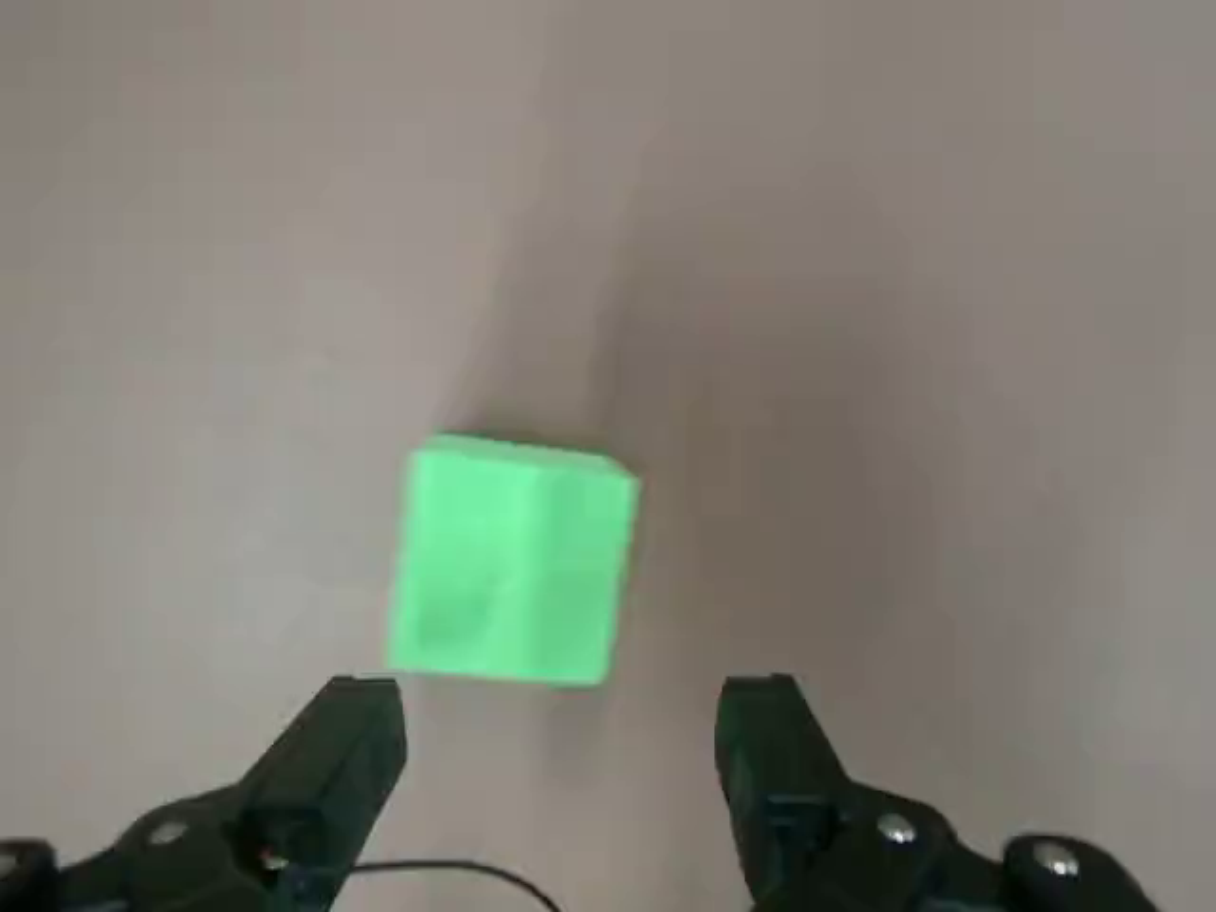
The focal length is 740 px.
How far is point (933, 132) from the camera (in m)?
0.268
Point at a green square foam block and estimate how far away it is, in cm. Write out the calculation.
Location: (517, 531)
Opposite edges: (399, 549), (624, 573)
Size in pixels = √((624 - 399)² + (573 - 549)²) = 226 px
Actual size ≈ 6.1 cm
Depth = focal length · actual size / size in pixels = 740 · 6.1 / 226 = 20.0 cm
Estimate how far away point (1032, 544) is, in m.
0.291
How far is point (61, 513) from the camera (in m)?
0.238
